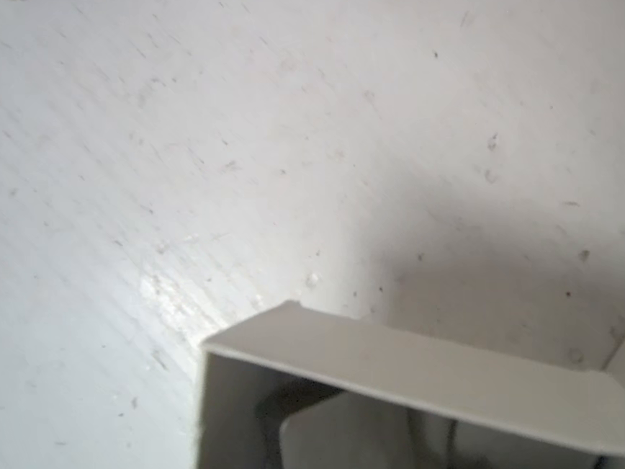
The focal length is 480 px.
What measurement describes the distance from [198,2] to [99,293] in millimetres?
82

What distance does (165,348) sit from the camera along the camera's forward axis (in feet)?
0.489

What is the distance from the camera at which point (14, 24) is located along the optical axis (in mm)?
163

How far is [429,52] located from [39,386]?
0.142 m

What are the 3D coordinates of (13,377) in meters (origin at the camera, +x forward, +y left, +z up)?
(0.163, 0.084, -0.038)

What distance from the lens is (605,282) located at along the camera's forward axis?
4.44 inches

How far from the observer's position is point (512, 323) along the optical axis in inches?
4.72

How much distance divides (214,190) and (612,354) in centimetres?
11.5

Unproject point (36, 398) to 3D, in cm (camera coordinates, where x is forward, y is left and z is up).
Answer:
(16.1, 7.7, -4.4)

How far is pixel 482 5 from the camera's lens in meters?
0.121

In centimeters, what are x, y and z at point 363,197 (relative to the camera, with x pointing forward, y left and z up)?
(13.1, -1.5, 0.9)

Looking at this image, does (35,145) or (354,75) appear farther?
(35,145)

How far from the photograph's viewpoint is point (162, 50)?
148 mm

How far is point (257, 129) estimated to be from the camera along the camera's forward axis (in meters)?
0.140

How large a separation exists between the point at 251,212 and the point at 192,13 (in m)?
0.055

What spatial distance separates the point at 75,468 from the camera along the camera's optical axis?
15.8 centimetres

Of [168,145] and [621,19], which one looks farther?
[168,145]

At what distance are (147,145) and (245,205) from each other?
3.3 cm

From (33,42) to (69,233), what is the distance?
2.11 inches

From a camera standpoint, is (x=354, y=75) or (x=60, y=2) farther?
(x=60, y=2)

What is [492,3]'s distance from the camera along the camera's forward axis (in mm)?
120
